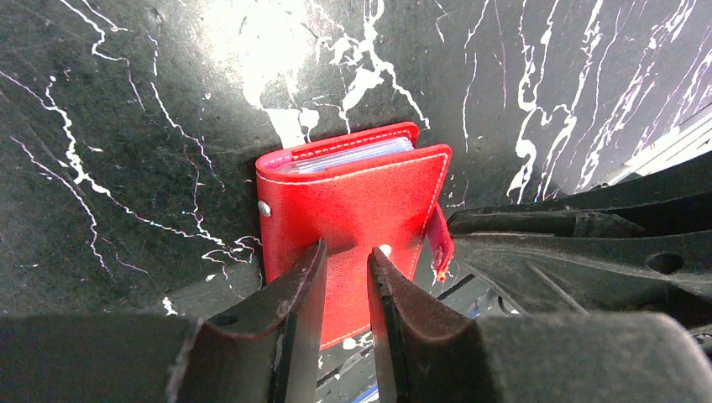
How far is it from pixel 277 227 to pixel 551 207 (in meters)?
0.117

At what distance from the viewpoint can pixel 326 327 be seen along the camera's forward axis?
0.179m

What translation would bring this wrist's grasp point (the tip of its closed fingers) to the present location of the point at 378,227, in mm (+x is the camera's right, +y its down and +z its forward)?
(15, -8, 6)

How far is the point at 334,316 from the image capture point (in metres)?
0.177

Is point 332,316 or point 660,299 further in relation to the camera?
point 332,316

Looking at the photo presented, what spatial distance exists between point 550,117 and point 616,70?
6.7cm

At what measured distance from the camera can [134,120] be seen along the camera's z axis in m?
0.099

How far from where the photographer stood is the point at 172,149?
109mm

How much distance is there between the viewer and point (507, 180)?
0.241 meters

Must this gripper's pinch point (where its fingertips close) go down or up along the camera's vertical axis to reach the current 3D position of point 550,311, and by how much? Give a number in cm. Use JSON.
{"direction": "down", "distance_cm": 3.1}

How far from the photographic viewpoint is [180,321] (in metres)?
0.034

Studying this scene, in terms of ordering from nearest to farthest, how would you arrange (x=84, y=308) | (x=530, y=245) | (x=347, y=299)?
(x=84, y=308) < (x=530, y=245) < (x=347, y=299)

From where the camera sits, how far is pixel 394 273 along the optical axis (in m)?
0.108

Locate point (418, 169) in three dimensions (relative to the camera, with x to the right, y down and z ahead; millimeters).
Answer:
(28, -14, 146)

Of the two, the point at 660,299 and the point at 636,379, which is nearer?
the point at 636,379

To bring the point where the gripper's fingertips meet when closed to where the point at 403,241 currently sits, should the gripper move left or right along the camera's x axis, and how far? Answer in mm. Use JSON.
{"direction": "right", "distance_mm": 28}

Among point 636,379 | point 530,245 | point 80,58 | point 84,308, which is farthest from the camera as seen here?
point 530,245

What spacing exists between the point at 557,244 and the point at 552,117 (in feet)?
0.394

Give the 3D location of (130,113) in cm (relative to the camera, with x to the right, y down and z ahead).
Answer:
(-5.9, -2.5, 9.7)

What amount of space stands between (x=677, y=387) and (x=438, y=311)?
0.165ft

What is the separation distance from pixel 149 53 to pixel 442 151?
10.8 centimetres

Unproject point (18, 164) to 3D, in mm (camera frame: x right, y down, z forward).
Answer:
(-83, -10, 90)

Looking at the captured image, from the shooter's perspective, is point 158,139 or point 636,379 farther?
point 158,139

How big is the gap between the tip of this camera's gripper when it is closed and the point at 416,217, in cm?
3.8

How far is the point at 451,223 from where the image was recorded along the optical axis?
0.179 metres

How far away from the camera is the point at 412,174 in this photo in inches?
5.77

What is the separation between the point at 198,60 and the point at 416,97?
0.289 ft
